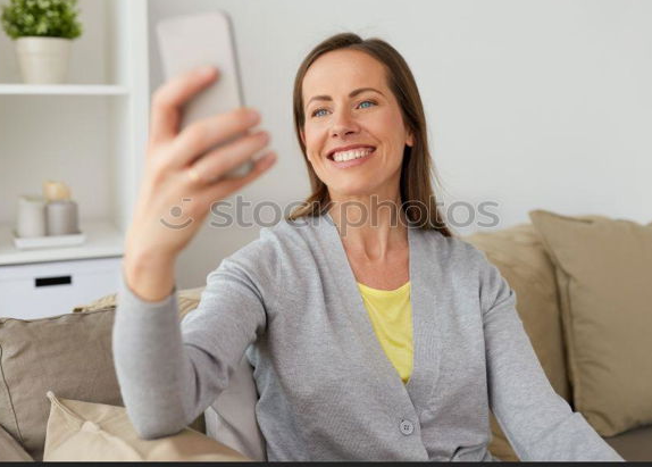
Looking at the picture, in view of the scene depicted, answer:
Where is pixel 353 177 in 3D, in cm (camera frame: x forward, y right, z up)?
(138, 5, 10)

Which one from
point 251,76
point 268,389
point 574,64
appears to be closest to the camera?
point 268,389

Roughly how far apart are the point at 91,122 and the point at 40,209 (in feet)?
1.37

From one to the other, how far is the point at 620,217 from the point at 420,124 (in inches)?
75.3

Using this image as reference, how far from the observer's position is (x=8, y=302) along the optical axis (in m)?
2.01

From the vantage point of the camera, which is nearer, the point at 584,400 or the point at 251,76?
the point at 584,400

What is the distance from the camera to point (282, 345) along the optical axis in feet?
4.17

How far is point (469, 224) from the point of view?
2861 mm

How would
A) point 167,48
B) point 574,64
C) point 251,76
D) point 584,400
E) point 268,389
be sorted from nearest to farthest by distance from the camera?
point 167,48
point 268,389
point 584,400
point 251,76
point 574,64

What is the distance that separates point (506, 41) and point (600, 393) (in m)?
1.37

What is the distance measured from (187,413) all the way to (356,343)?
1.30 ft

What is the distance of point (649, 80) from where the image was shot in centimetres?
314

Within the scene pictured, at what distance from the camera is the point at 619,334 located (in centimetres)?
203

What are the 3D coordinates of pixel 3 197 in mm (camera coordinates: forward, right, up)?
(2325, -928, 105)

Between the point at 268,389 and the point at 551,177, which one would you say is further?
the point at 551,177

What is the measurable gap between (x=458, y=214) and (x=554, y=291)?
0.77 m

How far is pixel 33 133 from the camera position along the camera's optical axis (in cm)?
234

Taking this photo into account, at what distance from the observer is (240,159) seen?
0.74m

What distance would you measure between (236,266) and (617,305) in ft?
3.89

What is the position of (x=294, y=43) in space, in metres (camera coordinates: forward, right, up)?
(2.51, -0.10, 0.59)

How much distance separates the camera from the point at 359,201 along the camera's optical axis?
1447 millimetres

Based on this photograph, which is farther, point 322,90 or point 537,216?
point 537,216

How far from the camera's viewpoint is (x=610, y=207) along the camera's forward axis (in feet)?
10.3
